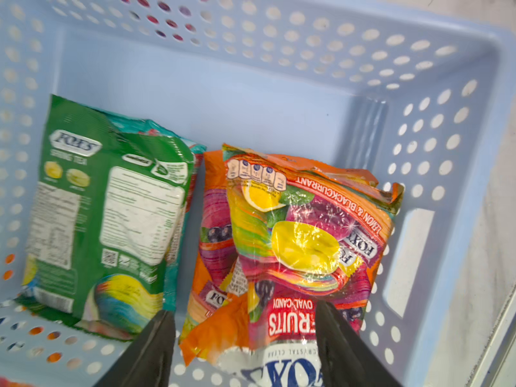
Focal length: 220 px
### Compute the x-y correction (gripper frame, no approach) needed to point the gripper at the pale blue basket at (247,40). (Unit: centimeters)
1.2 centimeters to the right and 11.0 centimeters up.

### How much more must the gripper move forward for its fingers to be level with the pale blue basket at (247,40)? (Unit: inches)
4.8 inches.

